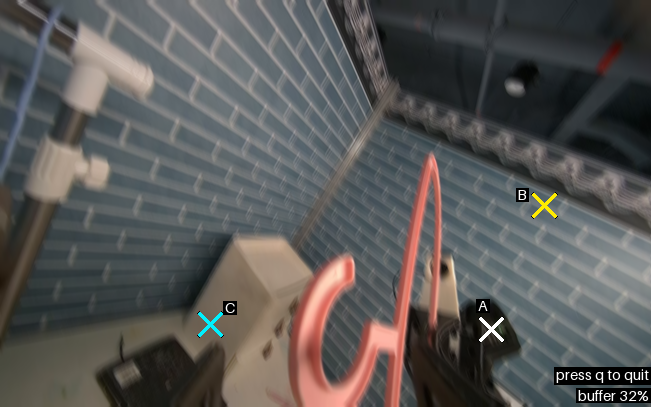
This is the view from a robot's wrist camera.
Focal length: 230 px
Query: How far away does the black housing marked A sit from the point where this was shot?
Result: Roughly 312 mm.
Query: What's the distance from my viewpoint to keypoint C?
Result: Roughly 568 mm.
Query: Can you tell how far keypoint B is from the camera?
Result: Roughly 597 mm.
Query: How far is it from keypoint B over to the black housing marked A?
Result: Roughly 488 mm.
